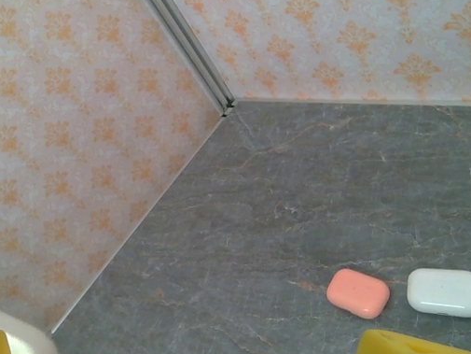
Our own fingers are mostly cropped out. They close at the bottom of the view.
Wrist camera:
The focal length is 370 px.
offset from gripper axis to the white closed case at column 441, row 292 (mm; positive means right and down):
+244, +147
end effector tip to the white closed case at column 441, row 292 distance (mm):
350
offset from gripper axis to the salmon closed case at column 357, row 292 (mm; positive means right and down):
+186, +176
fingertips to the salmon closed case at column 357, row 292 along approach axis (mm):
239
